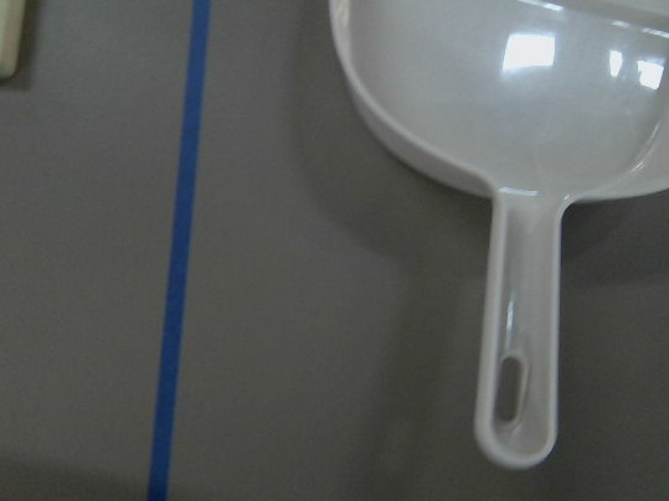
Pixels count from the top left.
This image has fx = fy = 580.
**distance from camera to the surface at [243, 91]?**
approx. 33.2 centimeters

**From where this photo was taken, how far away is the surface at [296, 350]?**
approx. 31.7 centimeters

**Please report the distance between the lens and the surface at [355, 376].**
approx. 31.7 centimeters

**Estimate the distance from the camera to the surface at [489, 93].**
approx. 33.7 centimeters

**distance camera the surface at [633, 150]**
approx. 33.8 centimeters

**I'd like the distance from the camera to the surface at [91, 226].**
approx. 32.0 centimeters

